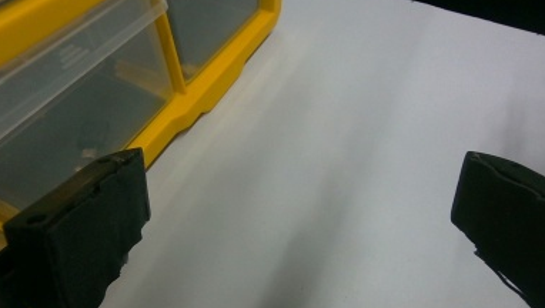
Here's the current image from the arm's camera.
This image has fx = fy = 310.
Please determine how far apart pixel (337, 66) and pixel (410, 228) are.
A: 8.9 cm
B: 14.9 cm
B

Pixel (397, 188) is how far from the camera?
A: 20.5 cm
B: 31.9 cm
A

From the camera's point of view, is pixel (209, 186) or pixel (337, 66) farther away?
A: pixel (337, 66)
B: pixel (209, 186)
A

